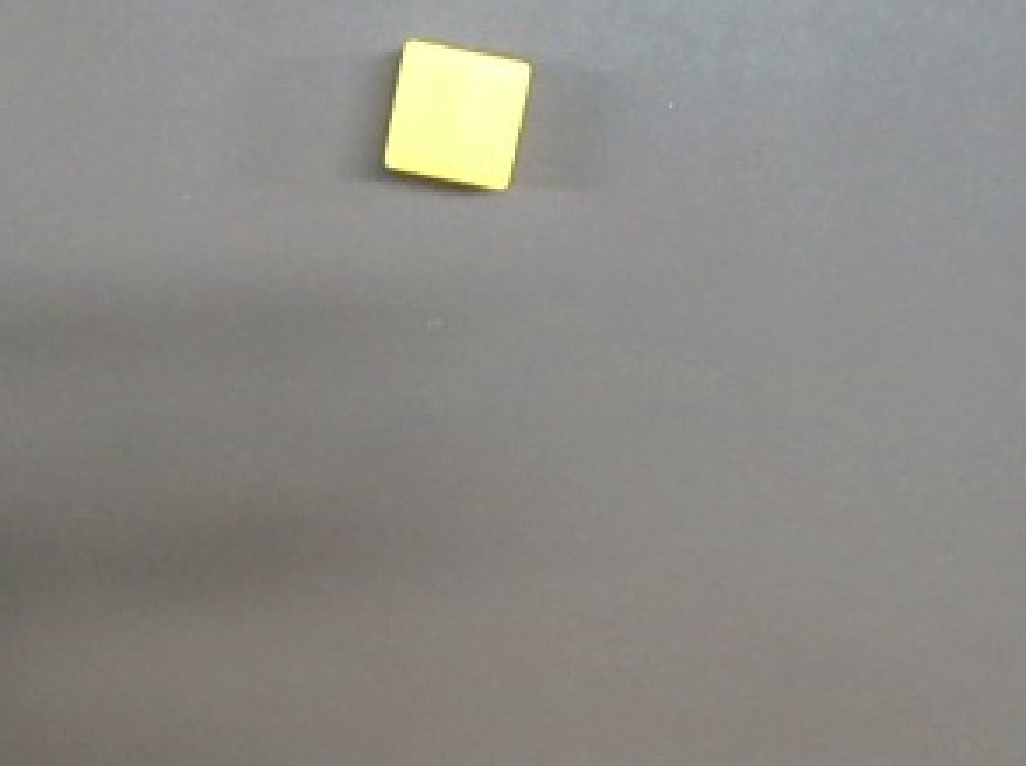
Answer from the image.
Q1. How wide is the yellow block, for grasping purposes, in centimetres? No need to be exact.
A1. 5 cm

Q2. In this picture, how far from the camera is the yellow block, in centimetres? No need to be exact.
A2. 53 cm

